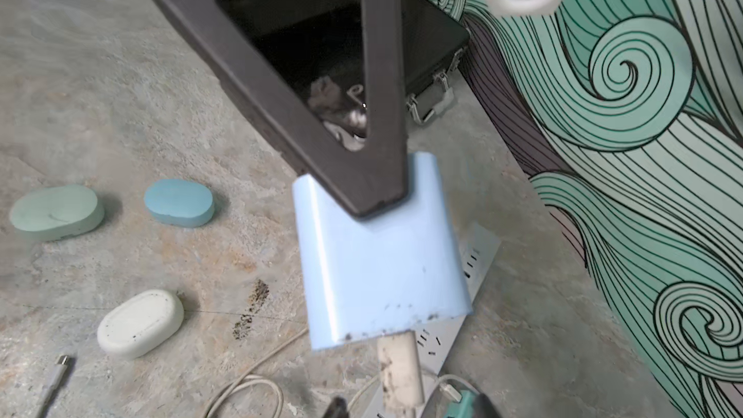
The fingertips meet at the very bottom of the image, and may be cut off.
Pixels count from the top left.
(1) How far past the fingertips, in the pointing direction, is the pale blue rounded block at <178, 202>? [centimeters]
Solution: 26.0 centimeters from the fingertips.
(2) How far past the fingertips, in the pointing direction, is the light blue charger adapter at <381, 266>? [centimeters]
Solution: 1.1 centimeters from the fingertips.
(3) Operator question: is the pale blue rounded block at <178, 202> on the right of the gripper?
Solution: No
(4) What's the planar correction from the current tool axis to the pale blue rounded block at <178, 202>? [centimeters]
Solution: The gripper should go 23.2 centimeters left and 5.8 centimeters down.
